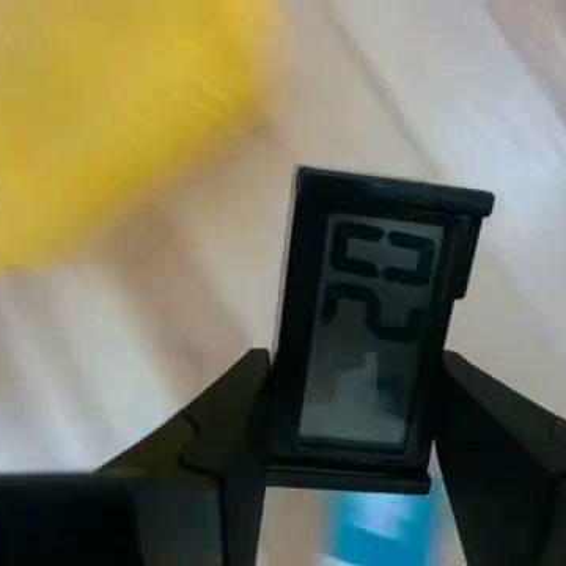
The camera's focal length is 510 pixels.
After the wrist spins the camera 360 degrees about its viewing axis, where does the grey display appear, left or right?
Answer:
right
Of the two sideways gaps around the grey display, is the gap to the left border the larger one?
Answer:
yes
